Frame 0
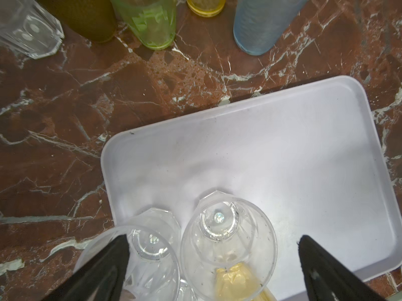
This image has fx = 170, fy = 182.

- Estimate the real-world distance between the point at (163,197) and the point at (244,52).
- 22.8 centimeters
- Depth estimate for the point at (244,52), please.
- 24.8 centimeters
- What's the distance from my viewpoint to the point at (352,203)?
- 23.3 centimeters
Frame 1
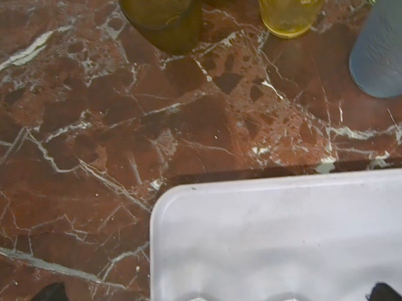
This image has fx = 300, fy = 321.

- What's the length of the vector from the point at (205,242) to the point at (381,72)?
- 21.5 centimeters
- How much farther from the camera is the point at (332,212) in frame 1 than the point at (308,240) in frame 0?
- 19.5 centimeters
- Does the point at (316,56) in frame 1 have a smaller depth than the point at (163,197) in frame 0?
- no
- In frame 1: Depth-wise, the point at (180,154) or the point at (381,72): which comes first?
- the point at (381,72)
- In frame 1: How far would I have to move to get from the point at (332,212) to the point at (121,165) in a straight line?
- 21.9 centimeters
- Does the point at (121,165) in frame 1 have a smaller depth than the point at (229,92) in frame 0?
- no
